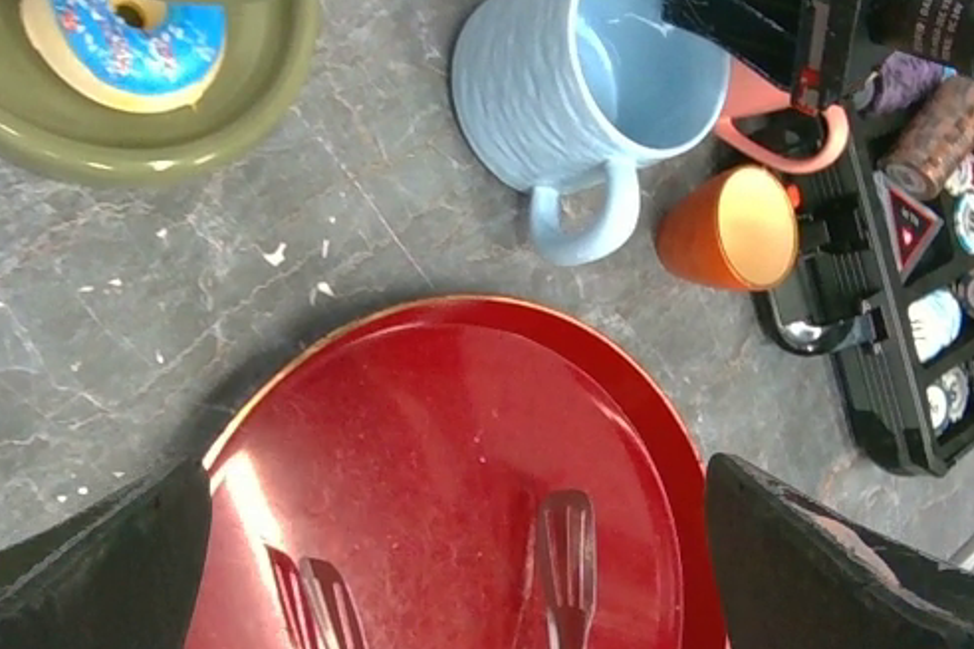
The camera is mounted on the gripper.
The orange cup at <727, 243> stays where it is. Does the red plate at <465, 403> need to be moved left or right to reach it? right
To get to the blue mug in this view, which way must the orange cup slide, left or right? left
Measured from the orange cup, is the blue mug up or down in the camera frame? up
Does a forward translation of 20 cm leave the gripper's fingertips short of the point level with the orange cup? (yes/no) yes
